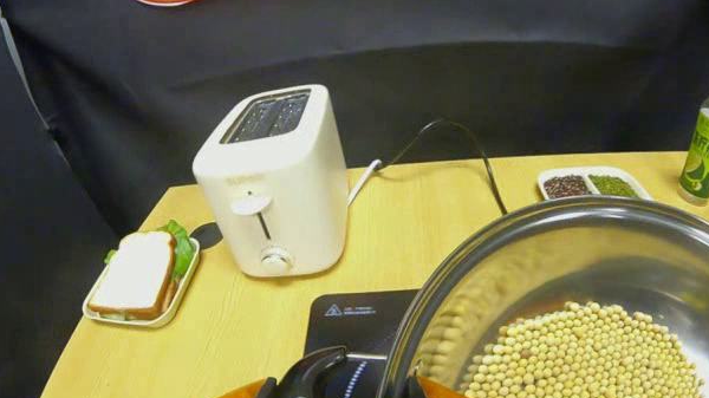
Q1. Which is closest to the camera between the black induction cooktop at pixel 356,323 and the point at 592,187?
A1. The black induction cooktop at pixel 356,323

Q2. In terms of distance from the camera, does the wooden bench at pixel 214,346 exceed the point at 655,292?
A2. Yes

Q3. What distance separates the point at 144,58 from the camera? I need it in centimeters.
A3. Approximately 53.0 centimeters

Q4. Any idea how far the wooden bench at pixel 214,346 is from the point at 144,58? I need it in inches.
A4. Approximately 20.9 inches

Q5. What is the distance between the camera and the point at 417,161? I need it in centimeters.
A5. Approximately 64.6 centimeters

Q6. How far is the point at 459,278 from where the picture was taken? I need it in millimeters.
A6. Approximately 173 millimeters

